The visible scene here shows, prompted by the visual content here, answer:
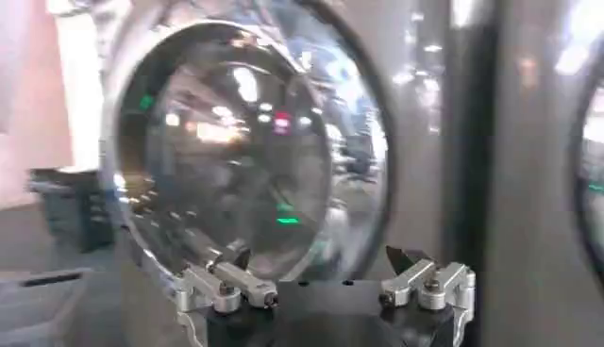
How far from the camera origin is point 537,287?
1.189ft

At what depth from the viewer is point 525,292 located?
14.49 inches

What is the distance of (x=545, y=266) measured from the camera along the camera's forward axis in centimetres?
35.9
